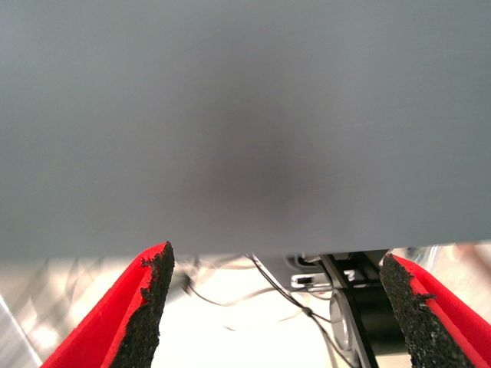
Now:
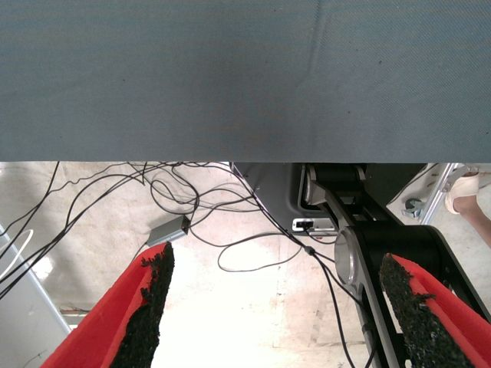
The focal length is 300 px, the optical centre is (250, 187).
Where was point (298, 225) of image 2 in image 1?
[298, 281]
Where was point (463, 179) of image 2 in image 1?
hidden
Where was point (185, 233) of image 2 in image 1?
[187, 293]
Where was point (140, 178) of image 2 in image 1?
hidden
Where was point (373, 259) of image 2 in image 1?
[364, 323]
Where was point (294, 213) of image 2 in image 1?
[293, 270]
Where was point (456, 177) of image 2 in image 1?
hidden
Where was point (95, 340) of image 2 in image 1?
on the gripper
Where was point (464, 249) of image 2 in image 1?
[474, 297]
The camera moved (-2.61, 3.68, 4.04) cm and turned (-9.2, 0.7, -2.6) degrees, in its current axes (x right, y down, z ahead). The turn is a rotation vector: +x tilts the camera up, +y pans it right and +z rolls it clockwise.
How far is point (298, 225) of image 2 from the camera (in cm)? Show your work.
In image 1: (298, 281)
Lens distortion: small
Corrected for the turn = (298, 281) rotated by (9.2, -0.7, 2.6) degrees = (289, 232)
Shift in x = 289 − 298 = -9 px, too small to triangulate
Estimated depth ≈ 103.8 cm
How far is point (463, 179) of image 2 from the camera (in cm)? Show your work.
In image 1: hidden, so can't triangulate
Estimated depth ≈ 118.8 cm
